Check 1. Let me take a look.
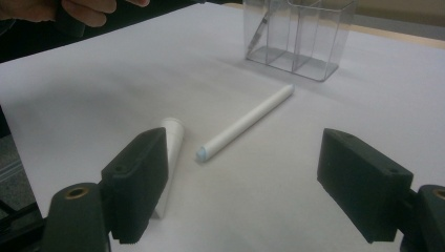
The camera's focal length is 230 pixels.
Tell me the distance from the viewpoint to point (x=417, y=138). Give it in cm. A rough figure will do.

21

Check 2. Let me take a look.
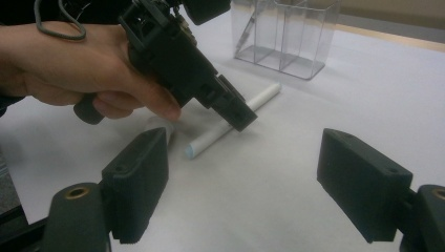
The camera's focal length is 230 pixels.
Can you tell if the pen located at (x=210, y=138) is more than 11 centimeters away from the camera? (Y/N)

Y

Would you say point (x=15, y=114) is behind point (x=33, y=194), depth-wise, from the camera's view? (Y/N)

Y

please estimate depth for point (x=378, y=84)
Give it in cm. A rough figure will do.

28

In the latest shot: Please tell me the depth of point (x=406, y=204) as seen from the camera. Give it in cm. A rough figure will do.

7

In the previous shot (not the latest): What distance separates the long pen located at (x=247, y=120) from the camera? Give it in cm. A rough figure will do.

23

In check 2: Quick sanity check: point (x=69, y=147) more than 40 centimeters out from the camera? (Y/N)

N

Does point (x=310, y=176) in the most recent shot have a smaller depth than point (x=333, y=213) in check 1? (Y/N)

N

